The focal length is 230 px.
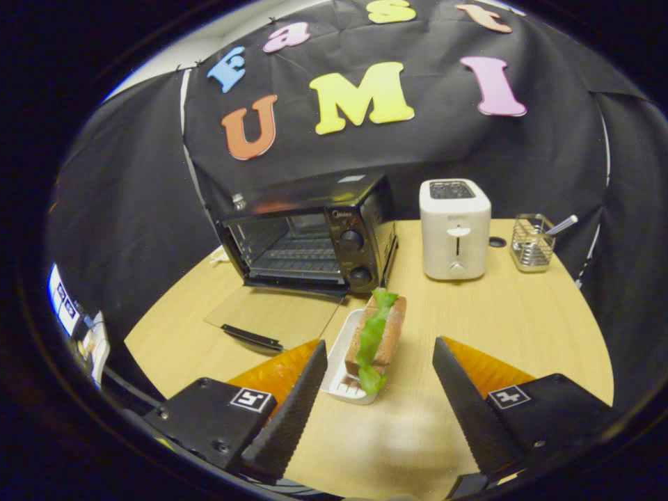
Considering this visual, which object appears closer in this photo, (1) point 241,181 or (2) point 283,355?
(2) point 283,355

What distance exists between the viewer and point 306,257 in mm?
521

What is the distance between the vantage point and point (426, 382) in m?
0.226

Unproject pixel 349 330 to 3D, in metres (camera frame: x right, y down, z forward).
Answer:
(0.019, 0.124, 0.290)

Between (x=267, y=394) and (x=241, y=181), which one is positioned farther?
(x=241, y=181)

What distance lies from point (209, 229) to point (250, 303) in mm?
828

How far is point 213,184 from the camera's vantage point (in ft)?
3.305

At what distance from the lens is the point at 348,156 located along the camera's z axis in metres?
0.716

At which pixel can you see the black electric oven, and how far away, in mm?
(309, 234), 608 mm

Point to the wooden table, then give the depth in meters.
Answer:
(507, 313), 0.276 meters

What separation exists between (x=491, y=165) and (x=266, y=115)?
2.824 feet

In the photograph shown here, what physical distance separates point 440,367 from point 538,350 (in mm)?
251

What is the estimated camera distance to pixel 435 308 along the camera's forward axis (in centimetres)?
34.9

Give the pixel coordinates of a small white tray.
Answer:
[340,366]

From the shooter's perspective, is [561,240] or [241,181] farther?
[241,181]

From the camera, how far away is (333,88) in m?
0.602

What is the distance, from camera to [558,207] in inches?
18.05

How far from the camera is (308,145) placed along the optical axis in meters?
0.749

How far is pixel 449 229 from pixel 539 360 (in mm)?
291

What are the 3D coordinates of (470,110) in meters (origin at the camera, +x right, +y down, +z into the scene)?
(0.392, -0.501, 0.459)

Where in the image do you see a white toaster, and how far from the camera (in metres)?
(455, 226), 0.338 metres
